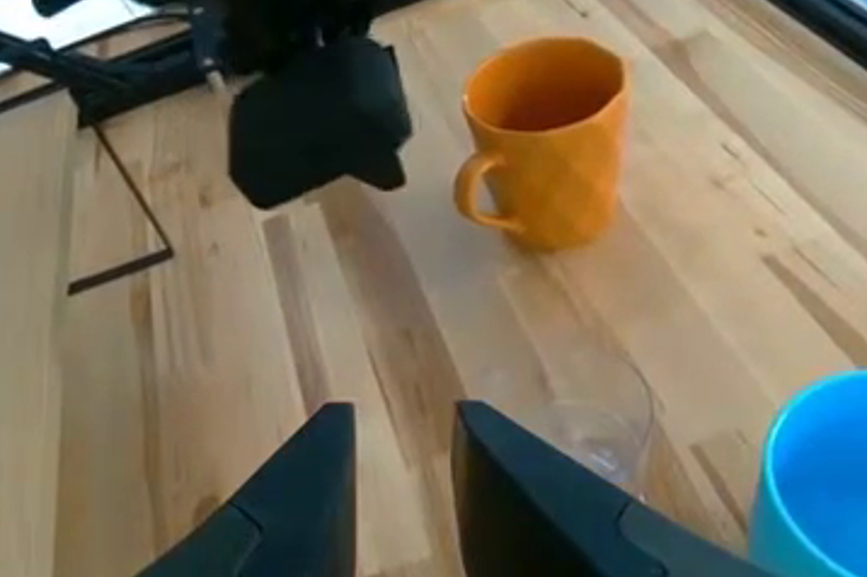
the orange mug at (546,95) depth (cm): 46
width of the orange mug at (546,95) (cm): 8
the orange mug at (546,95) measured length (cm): 12
